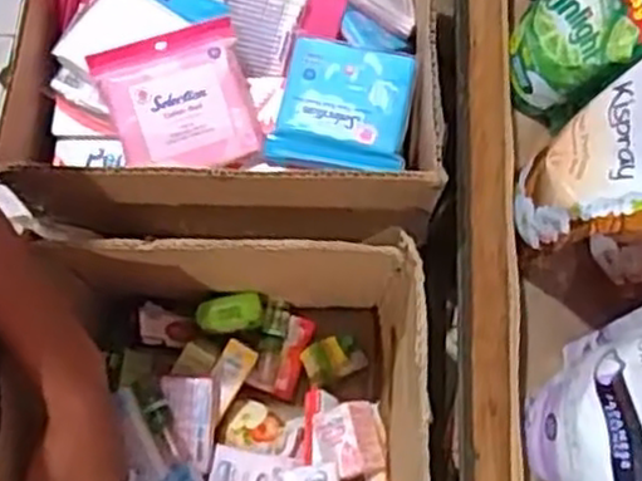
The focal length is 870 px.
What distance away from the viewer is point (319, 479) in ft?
2.40

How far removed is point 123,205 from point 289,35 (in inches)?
7.13

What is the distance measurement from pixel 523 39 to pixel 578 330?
0.620 feet

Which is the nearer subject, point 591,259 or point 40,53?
point 591,259

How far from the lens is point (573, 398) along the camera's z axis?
18.84 inches

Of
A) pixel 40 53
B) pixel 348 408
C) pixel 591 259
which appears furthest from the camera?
pixel 348 408

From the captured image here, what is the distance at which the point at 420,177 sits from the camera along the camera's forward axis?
564 millimetres

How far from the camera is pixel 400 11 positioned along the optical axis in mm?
704

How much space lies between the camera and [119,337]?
2.648 ft

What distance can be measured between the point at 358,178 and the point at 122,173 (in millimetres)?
154

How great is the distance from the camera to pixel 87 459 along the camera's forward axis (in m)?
0.61

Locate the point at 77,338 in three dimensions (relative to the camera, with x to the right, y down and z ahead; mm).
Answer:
(-157, 60, 580)

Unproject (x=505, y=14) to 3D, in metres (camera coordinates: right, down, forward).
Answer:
(0.132, -0.162, 0.603)

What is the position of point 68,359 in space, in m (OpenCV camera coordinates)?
(-0.160, 0.073, 0.575)

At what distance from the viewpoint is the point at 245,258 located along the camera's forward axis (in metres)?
0.74

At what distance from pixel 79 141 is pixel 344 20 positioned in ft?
0.73

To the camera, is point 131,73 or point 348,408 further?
point 348,408

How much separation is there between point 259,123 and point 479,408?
9.64 inches

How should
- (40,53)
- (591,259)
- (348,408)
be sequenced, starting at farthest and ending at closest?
(348,408), (40,53), (591,259)

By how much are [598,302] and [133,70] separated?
345 millimetres

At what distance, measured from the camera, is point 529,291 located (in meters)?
0.57

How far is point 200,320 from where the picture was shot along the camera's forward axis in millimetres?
807
